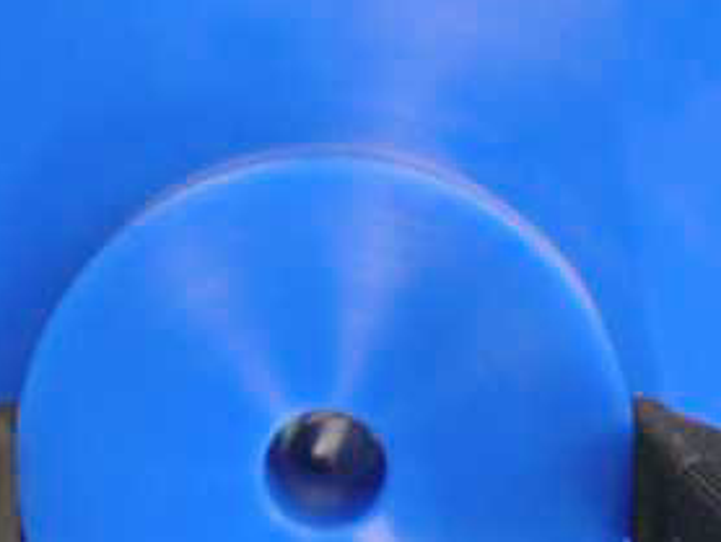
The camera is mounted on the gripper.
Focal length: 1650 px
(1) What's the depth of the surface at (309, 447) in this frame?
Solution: around 16.8 cm
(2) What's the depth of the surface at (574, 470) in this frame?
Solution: around 16.1 cm
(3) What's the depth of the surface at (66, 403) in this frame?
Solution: around 16.1 cm
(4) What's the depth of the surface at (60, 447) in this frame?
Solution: around 16.1 cm
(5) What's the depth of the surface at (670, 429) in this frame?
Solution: around 15.2 cm
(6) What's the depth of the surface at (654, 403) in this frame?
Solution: around 16.3 cm
